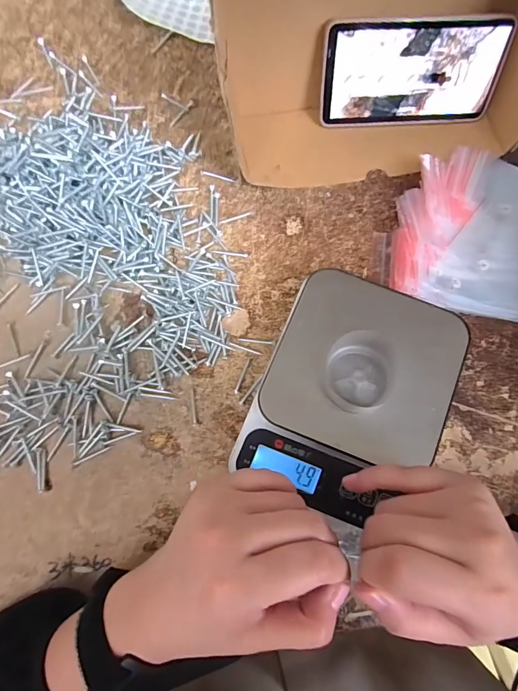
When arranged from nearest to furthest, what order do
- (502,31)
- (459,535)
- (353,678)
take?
(459,535) → (353,678) → (502,31)

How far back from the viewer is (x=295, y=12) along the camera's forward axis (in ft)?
1.13

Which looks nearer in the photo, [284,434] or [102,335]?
[284,434]

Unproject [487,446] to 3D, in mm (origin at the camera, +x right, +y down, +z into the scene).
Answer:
(195, 89, 299)

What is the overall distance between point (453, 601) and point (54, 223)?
0.39m

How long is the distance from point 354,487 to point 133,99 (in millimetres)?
435

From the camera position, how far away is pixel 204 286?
13.45 inches

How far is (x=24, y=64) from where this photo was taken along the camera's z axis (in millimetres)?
441

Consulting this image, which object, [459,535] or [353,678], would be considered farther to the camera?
[353,678]

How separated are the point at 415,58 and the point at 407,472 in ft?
1.21

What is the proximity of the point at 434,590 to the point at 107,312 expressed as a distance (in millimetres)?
317

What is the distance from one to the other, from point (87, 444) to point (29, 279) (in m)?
0.16

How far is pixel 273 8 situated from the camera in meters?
0.34

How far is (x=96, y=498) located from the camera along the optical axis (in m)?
0.29

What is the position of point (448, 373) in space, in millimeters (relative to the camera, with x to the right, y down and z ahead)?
(146, 25, 279)

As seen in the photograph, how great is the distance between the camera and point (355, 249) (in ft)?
1.19

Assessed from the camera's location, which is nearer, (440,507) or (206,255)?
(440,507)

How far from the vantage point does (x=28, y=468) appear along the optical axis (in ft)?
1.00

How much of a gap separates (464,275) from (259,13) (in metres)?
0.27

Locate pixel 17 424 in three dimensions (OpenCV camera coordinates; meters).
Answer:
(-0.195, 0.069, 0.312)

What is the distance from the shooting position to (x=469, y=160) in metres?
0.38

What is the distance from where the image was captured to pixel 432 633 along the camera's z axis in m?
0.16

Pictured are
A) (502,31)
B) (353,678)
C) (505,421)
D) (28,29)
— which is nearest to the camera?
(353,678)
